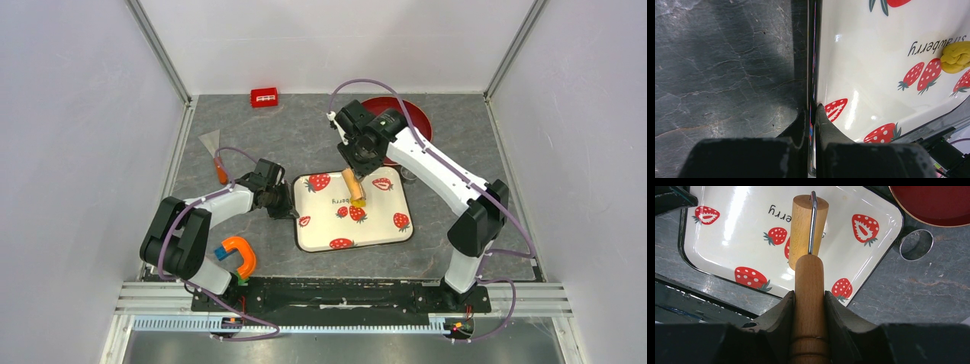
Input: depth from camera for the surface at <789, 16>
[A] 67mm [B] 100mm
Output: [B]
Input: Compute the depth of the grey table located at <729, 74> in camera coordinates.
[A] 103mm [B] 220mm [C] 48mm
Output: [A]
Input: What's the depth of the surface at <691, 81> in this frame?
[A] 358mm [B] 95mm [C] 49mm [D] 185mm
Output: [B]
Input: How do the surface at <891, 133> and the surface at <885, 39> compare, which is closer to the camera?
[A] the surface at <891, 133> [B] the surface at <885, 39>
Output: [B]
